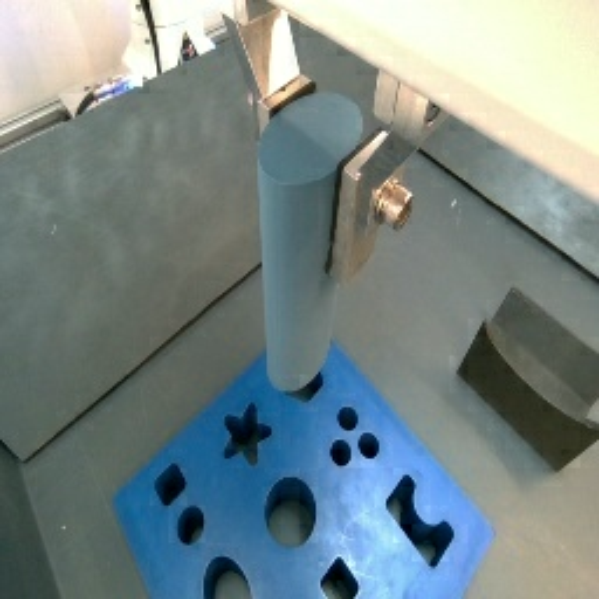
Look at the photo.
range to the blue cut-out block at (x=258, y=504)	0.308 metres
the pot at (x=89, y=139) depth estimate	not in this picture
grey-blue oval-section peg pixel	(x=305, y=246)
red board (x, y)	not in the image
